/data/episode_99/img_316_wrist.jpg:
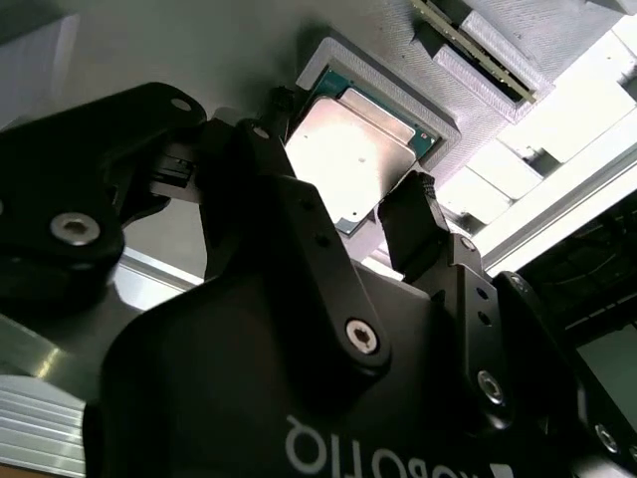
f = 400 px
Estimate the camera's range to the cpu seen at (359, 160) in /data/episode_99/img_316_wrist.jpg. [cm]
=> 14.7 cm.
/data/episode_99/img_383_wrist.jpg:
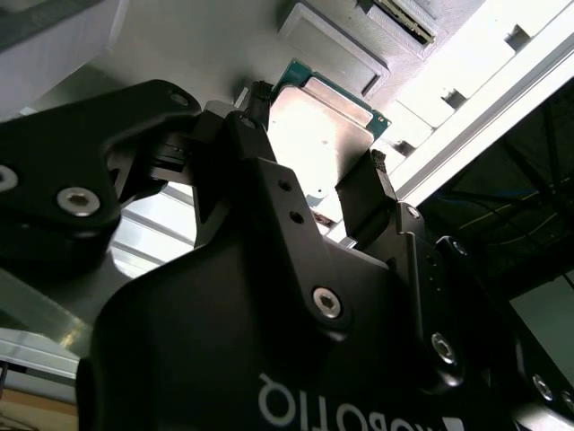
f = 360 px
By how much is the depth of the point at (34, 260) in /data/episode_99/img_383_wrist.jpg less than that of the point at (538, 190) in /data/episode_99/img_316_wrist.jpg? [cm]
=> 11.0 cm.
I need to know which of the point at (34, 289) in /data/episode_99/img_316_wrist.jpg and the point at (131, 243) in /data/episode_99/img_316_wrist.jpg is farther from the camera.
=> The point at (131, 243) in /data/episode_99/img_316_wrist.jpg.
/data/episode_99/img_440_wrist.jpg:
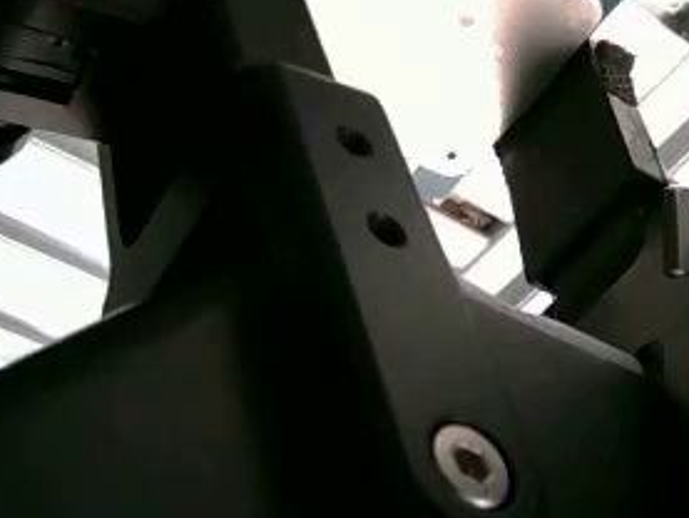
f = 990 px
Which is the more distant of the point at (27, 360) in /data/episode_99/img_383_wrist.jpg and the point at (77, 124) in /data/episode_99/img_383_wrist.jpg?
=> The point at (27, 360) in /data/episode_99/img_383_wrist.jpg.
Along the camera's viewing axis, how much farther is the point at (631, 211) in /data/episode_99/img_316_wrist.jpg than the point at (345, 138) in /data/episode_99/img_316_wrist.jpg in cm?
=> 89.7 cm.
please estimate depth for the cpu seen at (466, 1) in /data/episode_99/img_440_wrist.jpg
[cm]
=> 15.1 cm.
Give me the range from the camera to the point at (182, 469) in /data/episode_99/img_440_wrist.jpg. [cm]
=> 6.8 cm.
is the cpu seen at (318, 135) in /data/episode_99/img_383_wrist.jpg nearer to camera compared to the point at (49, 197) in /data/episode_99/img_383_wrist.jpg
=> No.
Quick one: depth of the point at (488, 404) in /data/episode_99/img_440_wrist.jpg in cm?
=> 7.5 cm.
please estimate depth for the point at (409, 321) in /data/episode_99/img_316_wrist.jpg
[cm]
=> 9.1 cm.
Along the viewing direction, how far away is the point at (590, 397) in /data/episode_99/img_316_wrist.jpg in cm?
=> 9.3 cm.
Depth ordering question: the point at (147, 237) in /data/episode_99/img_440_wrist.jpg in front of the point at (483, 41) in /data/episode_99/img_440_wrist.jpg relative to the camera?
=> Yes.
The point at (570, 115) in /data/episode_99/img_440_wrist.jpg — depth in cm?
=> 15.3 cm.
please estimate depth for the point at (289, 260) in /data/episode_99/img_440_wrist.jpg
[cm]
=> 8.2 cm.
